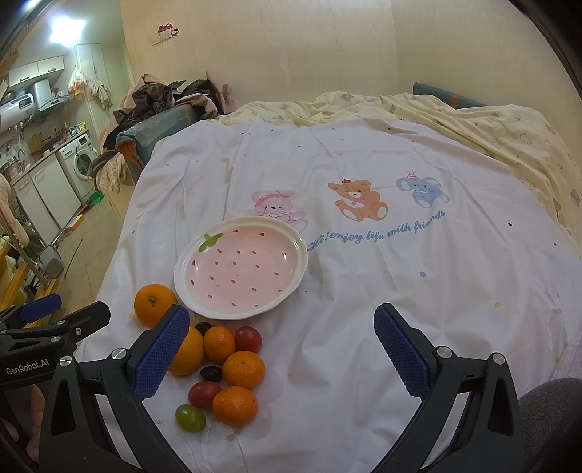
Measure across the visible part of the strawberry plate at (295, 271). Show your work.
Actual size ≈ 19.7 cm
Opposite edges: (175, 288), (306, 247)
Size in the image = √((306 − 175)² + (288 − 247)²) = 137 px
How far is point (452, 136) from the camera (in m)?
0.597
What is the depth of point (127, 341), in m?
0.229
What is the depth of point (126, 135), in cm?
43.1
